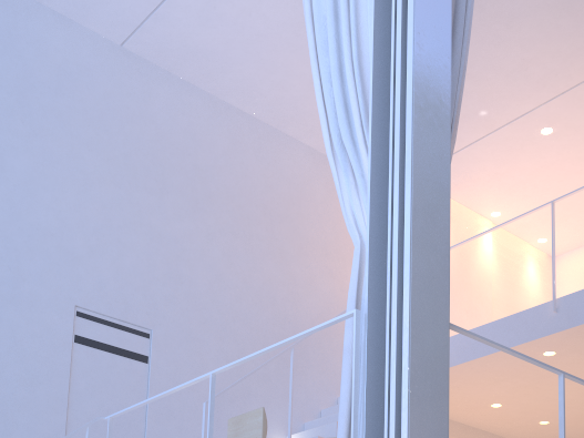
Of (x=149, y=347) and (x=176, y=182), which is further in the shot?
(x=176, y=182)

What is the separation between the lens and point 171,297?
426 centimetres

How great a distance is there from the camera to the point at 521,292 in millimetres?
5819

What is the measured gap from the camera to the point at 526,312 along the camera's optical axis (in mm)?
4434

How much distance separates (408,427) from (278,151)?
3.00 metres

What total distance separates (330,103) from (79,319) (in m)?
1.50

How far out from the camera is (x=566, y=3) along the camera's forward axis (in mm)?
4302

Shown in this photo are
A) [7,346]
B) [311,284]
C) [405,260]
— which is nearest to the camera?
[405,260]

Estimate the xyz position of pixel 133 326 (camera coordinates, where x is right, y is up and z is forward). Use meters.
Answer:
(-0.69, -0.45, 4.07)

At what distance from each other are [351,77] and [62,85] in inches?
67.9

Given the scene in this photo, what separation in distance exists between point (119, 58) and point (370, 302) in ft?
8.14

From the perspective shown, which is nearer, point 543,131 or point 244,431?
point 244,431

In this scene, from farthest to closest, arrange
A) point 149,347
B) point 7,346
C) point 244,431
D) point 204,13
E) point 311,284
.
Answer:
point 311,284, point 204,13, point 149,347, point 7,346, point 244,431

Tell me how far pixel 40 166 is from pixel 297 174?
1.47 metres

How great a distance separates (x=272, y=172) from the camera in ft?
16.3

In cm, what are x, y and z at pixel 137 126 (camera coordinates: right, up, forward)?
(-69, 38, 450)

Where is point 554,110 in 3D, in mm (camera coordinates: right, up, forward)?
(1274, 482, 4900)

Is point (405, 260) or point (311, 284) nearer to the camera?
point (405, 260)

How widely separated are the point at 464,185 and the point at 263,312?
1.55 m

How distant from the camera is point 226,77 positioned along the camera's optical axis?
477 cm

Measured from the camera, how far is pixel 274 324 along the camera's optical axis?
15.1 ft

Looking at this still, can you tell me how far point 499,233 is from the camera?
5850 millimetres

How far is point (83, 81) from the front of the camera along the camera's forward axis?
4.39m
